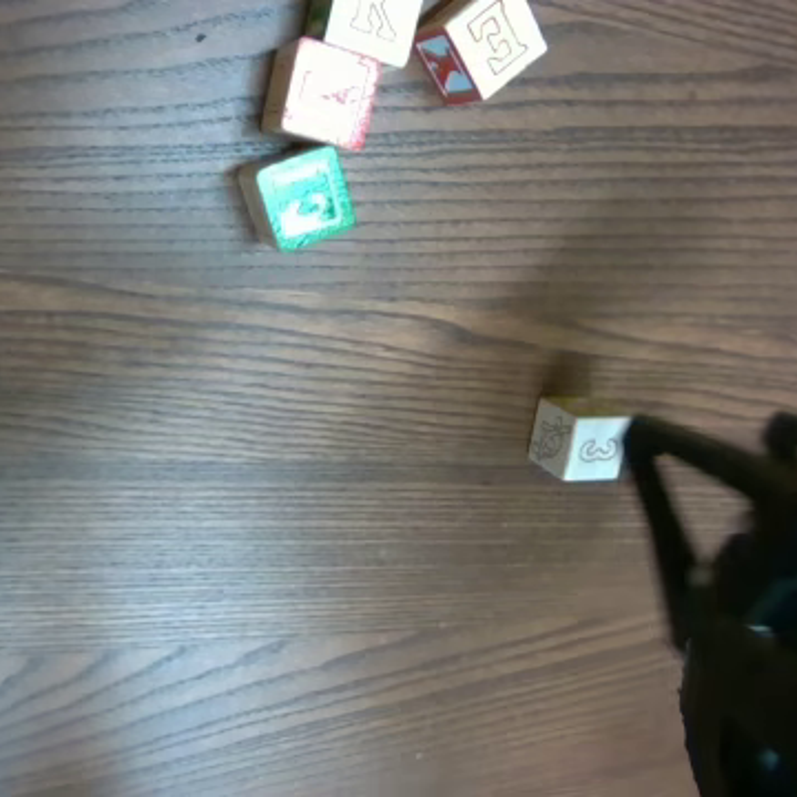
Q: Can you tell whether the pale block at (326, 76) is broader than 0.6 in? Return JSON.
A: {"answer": true}
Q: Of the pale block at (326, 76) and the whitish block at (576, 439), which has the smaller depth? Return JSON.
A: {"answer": "pale block"}
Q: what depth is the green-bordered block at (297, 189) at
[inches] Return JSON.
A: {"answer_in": 9.6}
